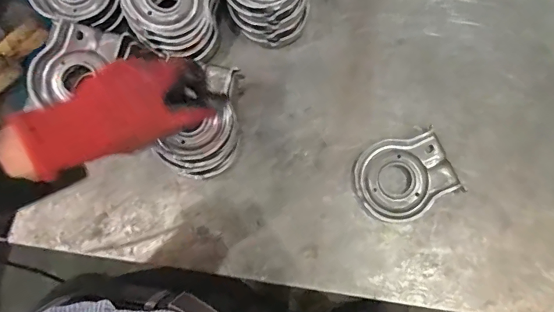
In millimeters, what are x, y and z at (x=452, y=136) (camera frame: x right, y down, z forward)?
(231, -26, 516)

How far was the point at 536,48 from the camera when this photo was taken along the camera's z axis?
0.527 meters

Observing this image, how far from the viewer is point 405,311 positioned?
3.820 feet

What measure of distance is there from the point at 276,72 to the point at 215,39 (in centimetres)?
9.5

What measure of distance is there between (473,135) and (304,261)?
0.906 ft

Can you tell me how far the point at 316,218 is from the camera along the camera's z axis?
52.7 centimetres

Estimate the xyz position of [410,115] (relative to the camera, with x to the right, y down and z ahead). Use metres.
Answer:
(0.181, -0.054, 0.536)

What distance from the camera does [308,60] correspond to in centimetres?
58.0

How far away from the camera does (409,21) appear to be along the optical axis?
567 millimetres

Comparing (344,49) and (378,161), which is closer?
(378,161)

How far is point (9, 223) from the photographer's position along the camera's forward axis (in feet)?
1.968

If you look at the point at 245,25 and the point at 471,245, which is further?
the point at 245,25

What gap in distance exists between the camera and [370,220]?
20.27 inches

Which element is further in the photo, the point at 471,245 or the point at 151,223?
the point at 151,223

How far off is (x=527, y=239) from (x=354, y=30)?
1.185 ft

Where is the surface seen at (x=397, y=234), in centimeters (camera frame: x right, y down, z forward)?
(15.2, 9.9, 51.0)

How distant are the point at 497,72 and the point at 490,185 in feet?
0.519

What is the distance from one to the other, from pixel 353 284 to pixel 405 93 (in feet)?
0.850

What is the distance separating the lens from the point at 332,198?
528 mm

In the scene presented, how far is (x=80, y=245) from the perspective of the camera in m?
0.565

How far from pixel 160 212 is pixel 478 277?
409 millimetres
